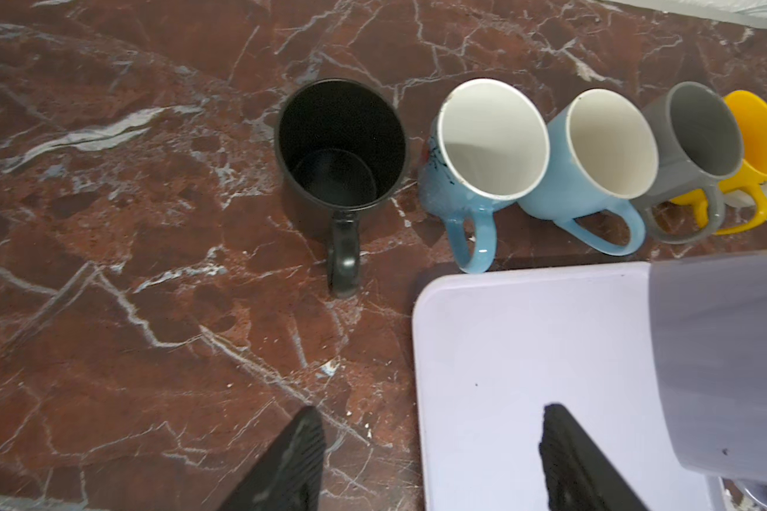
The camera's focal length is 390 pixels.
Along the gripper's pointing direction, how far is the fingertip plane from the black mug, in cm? About 23.2 cm.
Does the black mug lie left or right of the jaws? Left.
